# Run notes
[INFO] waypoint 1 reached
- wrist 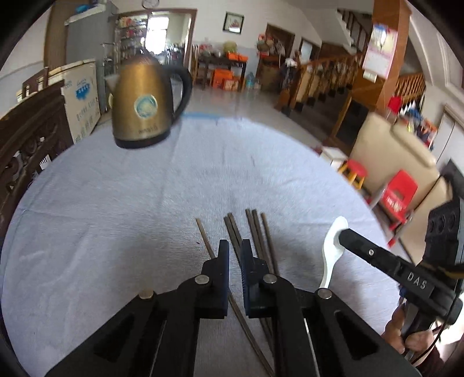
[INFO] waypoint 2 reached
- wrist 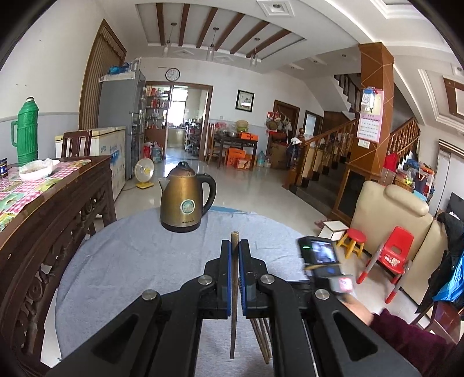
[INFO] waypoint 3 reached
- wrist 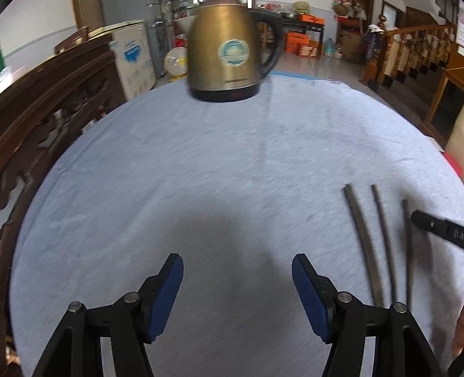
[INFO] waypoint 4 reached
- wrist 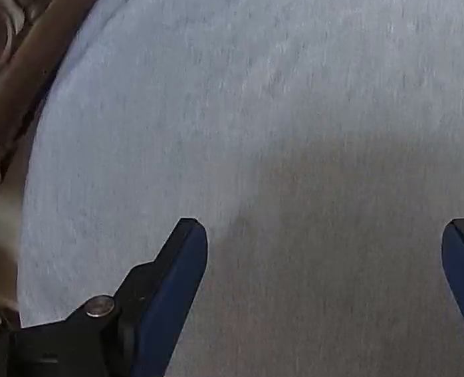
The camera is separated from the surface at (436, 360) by 11.9 cm.
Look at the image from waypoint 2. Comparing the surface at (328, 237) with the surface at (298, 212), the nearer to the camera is the surface at (328, 237).
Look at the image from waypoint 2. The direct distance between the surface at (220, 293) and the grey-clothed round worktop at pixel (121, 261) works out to 47.9 cm.
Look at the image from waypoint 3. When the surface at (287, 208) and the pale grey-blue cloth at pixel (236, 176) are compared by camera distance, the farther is the pale grey-blue cloth at pixel (236, 176).
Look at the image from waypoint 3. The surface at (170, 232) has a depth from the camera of 19.2 cm.
